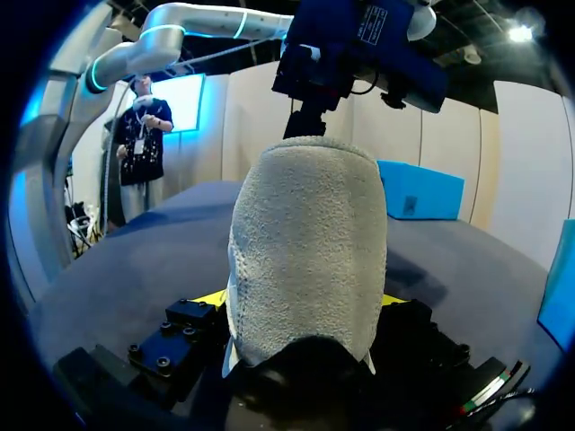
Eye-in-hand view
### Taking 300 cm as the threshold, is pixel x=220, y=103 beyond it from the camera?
no

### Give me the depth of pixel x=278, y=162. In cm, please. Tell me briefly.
7.3 cm, roughly.

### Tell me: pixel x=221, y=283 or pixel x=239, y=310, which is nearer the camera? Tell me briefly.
Pixel x=239, y=310 is the nearer one.

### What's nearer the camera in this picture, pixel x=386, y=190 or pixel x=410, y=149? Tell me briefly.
Going with pixel x=386, y=190.

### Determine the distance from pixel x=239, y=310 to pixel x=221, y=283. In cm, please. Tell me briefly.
I get 12.2 cm.

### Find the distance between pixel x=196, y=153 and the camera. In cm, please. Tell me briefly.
It's about 169.3 cm away.

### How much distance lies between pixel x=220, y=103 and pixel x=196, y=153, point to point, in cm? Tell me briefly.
Somewhere around 60.6 cm.

